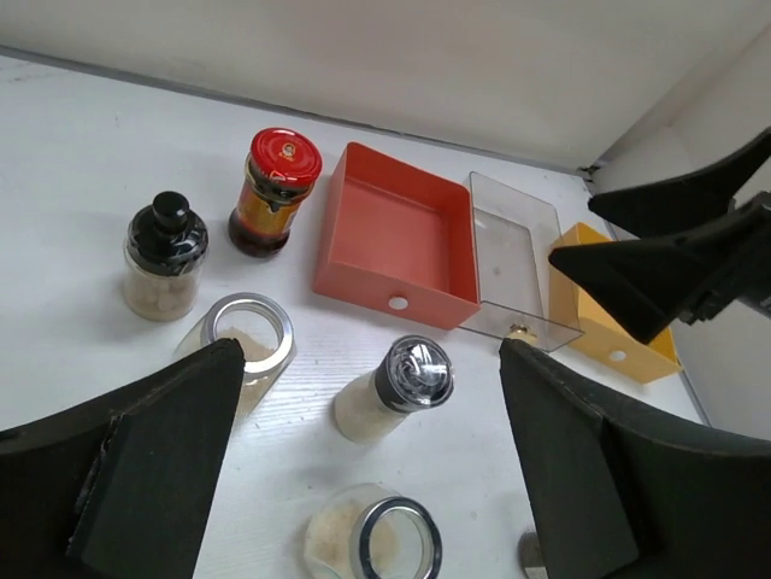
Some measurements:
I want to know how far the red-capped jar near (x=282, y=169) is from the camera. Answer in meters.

Roughly 0.407 m

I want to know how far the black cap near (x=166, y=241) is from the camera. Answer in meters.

Roughly 0.355 m

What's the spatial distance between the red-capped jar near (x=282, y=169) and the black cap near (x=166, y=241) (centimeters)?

Roughly 11.5 cm

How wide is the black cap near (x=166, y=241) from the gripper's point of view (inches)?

Roughly 2.3 in

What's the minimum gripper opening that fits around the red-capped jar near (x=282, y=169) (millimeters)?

Roughly 52 mm

